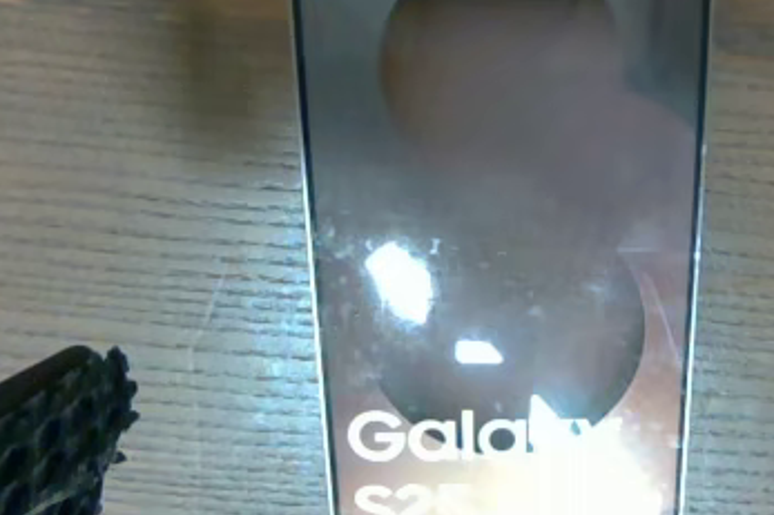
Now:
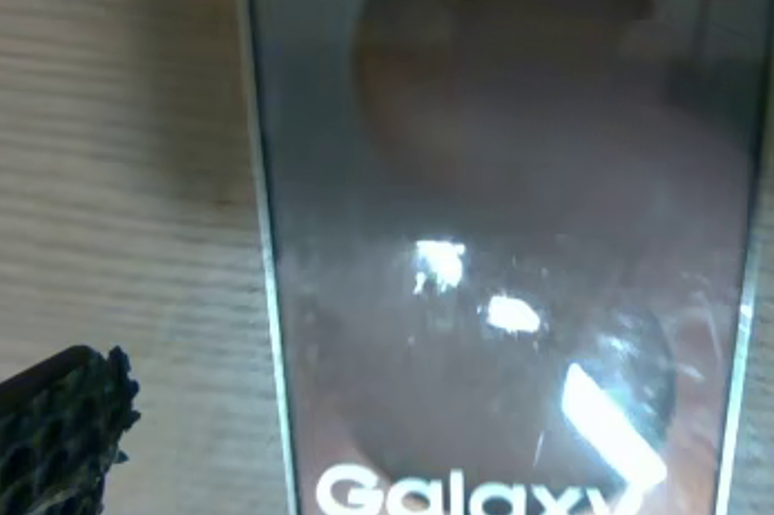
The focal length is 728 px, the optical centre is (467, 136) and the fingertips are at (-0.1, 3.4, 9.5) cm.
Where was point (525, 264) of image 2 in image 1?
[520, 226]
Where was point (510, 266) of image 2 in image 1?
[508, 228]
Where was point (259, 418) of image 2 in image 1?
[295, 377]
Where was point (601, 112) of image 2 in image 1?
[577, 101]
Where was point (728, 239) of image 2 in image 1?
[680, 199]
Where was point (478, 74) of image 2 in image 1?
[480, 73]
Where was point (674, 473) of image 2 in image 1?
[647, 398]
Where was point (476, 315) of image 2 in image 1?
[482, 271]
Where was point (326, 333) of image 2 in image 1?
[357, 293]
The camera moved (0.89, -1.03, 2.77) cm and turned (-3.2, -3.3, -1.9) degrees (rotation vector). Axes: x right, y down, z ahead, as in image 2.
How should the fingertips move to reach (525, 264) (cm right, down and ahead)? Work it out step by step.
Match in image 1: (520, 226)
Lens distortion: small
Corrected for the turn = (520, 226) rotated by (3.2, 3.3, 1.9) degrees = (560, 188)
Parallax in y = 188 - 264 = -76 px
Pixels from centre = 188 - 136 = 52 px
Depth = (focal length × move down - pixels from centre × move ahead) / parallax = (728 × (-1.03) - 52 × 2.77) / (-76) = (-749.84 - 144.04) / (-76) = -893.88 / (-76) = 11.8 cm
Right of the camera = (x - centre x) × depth / focal length = (525 - 467) × 11.8 / 728 = 0.9 cm
Down from the camera = (y - centre y) × depth / focal length = (264 - 136) × 11.8 / 728 = 2.1 cm
From the fingertips = (right, down, depth) - fingertips = (0.9, 2.1, 11.8) - (-0.1, 3.4, 9.5) = (1.0, -1.3, 2.3) cm
If I closed now, would that point be between the fingertips? no
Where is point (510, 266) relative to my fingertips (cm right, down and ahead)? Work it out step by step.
Match in image 1: (508, 228)
Lens distortion: small
Corrected for the turn = (508, 228) rotated by (3.2, 3.3, 1.9) degrees = (547, 189)
Parallax in y = 189 - 266 = -77 px
Pixels from centre = 189 - 136 = 53 px
Depth = (focal length × move down - pixels from centre × move ahead) / parallax = (728 × (-1.03) - 53 × 2.77) / (-77) = (-749.84 - 146.81) / (-77) = -896.65 / (-77) = 11.6 cm
Right of the camera = (x - centre x) × depth / focal length = (510 - 467) × 11.6 / 728 = 0.7 cm
Down from the camera = (y - centre y) × depth / focal length = (266 - 136) × 11.6 / 728 = 2.1 cm
From the fingertips = (right, down, depth) - fingertips = (0.7, 2.1, 11.6) - (-0.1, 3.4, 9.5) = (0.8, -1.3, 2.1) cm
If I closed now, would that point be between the fingertips? no
